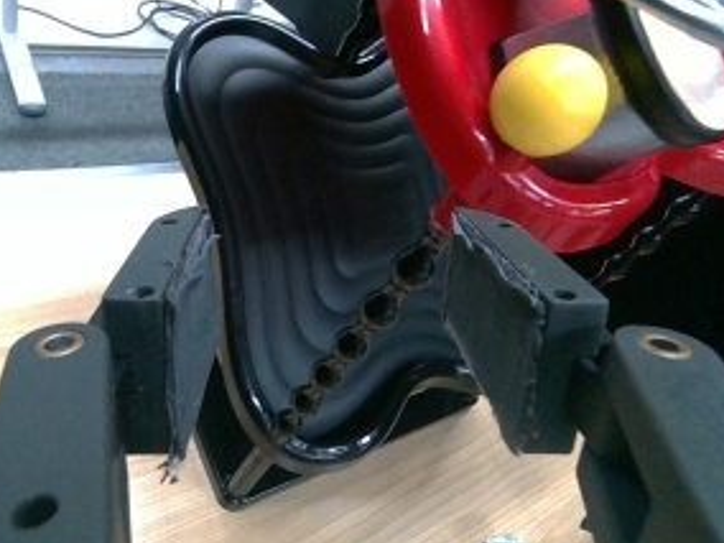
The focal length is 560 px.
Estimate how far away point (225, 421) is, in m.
0.419
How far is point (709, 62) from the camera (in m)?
0.168
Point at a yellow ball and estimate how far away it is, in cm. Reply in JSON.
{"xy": [549, 90], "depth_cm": 15.2}
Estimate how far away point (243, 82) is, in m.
0.373
